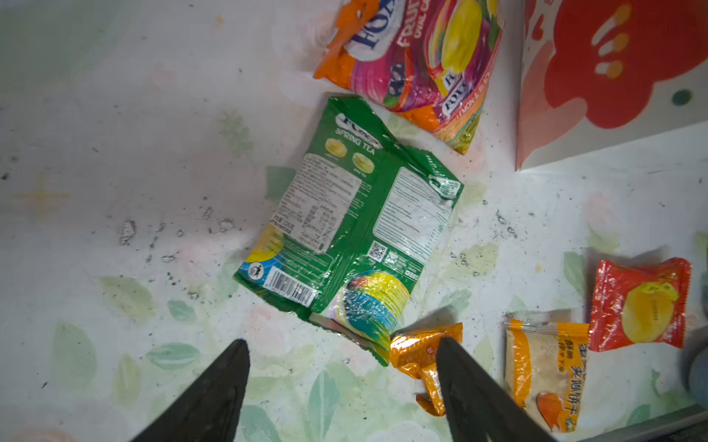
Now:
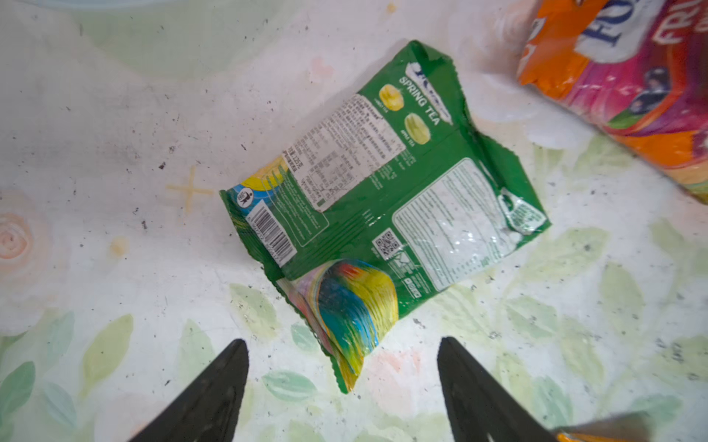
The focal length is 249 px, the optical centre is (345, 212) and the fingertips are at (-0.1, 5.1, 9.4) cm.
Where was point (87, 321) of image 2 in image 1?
out of view
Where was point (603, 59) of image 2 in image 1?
[364, 58]
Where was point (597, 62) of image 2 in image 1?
[360, 60]
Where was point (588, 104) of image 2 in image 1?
[365, 90]
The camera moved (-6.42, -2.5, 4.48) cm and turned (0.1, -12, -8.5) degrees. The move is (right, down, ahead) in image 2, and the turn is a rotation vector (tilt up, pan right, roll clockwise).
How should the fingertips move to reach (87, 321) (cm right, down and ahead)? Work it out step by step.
Same point in image 1: out of view, so can't triangulate
Estimated depth ≈ 17.5 cm
Right of the camera ≈ -18.1 cm
Down from the camera ≈ 7.2 cm
From the fingertips = (right, down, depth) − fingertips = (-18.1, 7.2, 17.5) − (-0.1, 5.1, 9.4) = (-18.0, 2.1, 8.1) cm
Between the fingers? no
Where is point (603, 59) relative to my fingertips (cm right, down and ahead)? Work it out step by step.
Same point in image 1: (364, 58)
Lens distortion: small
Without the rotation = (364, 58) rotated by (-0.1, 12, 8.5) degrees = (442, 60)
Shift in x = 442 − 603 = -161 px
Pixels from centre = 442 − 345 = 97 px
Depth = (focal length × move right − pixels from centre × move ahead) / shift = (249 × (-6.42) − 97 × 4.48) / (-161) = (-1598.58 − 434.56) / (-161) = -2033.14 / (-161) = 12.6 cm
Right of the camera ≈ 13.2 cm
Down from the camera ≈ -7.2 cm
From the fingertips = (right, down, depth) − fingertips = (13.2, -7.2, 12.6) − (-0.1, 5.1, 9.4) = (13.3, -12.3, 3.2) cm
Between the fingers? no
